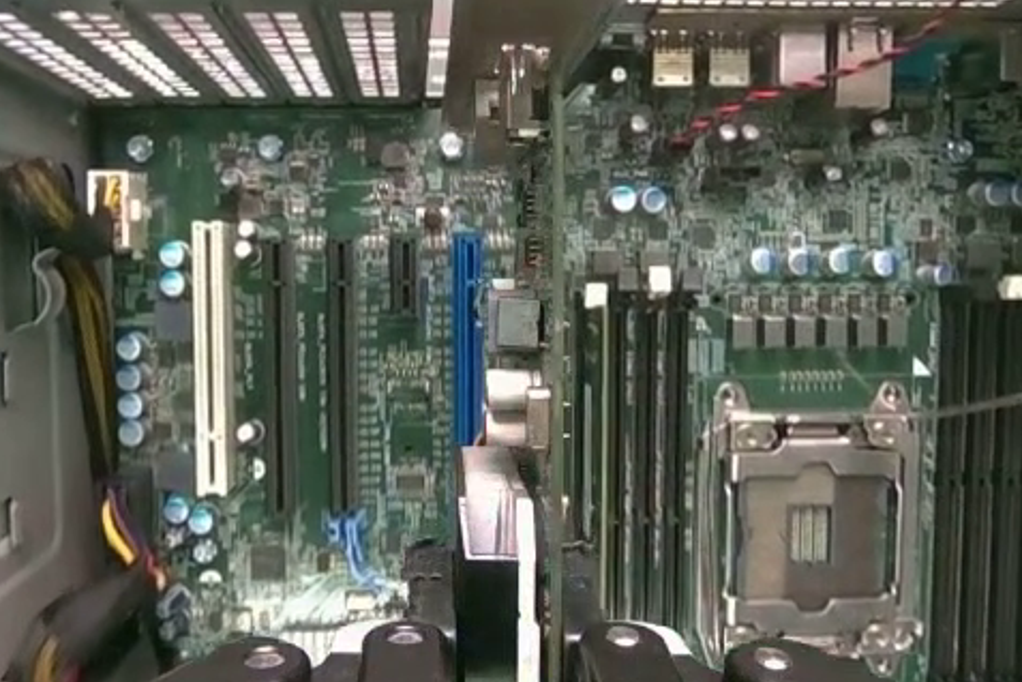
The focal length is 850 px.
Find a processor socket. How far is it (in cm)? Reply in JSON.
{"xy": [813, 535], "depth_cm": 28.3}
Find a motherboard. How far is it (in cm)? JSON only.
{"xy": [388, 361], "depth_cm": 27.7}
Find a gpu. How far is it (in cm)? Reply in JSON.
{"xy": [493, 627], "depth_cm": 11.9}
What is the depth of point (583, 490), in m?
0.279
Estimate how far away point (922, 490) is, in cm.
28.6
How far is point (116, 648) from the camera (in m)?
0.234
